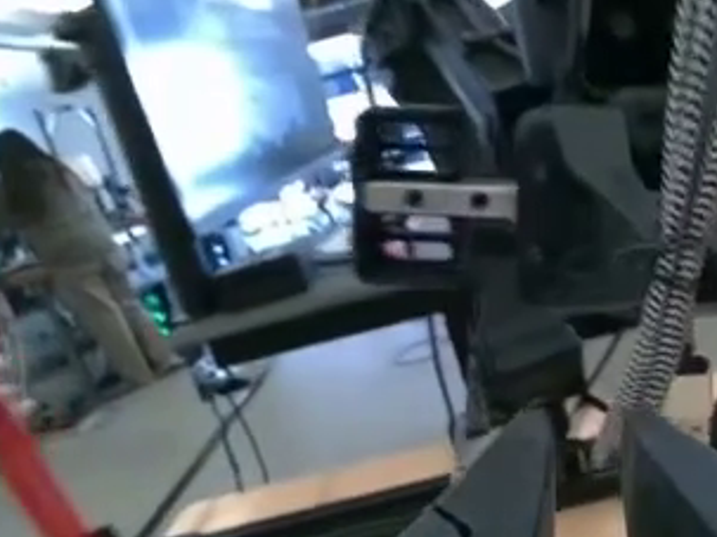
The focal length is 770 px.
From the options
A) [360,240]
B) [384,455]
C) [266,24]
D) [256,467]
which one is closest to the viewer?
[360,240]

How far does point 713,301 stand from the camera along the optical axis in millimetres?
206

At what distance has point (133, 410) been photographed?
15.150 feet

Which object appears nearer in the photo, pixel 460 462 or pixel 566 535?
pixel 566 535

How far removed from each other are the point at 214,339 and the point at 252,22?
0.562 m

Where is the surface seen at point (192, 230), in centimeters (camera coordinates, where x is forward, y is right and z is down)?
(96.4, -18.9, -4.3)

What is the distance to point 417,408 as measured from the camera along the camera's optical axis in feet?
10.352

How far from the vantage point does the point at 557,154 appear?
0.208 meters

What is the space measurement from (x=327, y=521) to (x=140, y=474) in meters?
3.118

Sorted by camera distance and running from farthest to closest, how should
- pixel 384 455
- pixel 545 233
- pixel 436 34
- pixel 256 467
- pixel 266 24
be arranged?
pixel 256 467 → pixel 266 24 → pixel 384 455 → pixel 436 34 → pixel 545 233

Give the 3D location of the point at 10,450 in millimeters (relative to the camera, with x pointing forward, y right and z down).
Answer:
(371, -151, 82)

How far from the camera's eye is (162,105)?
956mm

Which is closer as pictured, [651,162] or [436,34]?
[651,162]

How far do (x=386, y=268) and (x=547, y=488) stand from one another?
6.91 inches

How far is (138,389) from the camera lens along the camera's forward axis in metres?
4.947

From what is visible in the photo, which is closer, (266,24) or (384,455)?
(384,455)

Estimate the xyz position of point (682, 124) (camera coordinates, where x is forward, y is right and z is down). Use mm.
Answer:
(129, 57, -26)

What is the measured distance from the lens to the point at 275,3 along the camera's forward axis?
1.430 metres

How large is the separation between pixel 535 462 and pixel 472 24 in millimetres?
413

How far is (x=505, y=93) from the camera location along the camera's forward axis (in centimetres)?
34.1

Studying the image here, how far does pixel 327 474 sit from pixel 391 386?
2710 millimetres

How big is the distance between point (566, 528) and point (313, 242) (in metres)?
0.703

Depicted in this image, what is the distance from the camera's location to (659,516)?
0.259ft
